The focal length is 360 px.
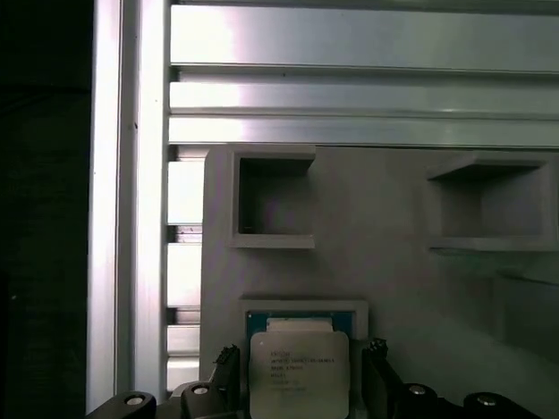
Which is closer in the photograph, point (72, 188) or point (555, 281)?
point (555, 281)

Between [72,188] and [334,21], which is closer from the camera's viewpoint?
[334,21]

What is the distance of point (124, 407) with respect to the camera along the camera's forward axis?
0.311ft

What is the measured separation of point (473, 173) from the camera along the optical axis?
15.4 centimetres

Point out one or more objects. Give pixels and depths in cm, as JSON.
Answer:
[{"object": "grey block", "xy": [395, 265], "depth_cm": 17.0}, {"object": "slatted desk", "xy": [351, 51], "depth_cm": 18.2}]

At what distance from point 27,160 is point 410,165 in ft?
3.71

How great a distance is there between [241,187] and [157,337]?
88mm

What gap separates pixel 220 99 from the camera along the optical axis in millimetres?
179

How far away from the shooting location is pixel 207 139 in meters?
0.18

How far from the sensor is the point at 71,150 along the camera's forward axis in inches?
39.19

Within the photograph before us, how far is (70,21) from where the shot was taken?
1.01 meters

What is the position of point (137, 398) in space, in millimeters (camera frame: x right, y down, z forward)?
(-43, 57, 104)

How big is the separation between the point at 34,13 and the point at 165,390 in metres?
1.24

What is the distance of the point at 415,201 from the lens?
0.566 feet

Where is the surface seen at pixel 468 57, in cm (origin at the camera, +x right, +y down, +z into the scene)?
(9.8, -7.9, 18.4)

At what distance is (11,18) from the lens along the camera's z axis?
3.294 ft

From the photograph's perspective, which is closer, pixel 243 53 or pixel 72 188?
pixel 243 53

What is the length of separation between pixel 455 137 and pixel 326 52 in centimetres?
7.9
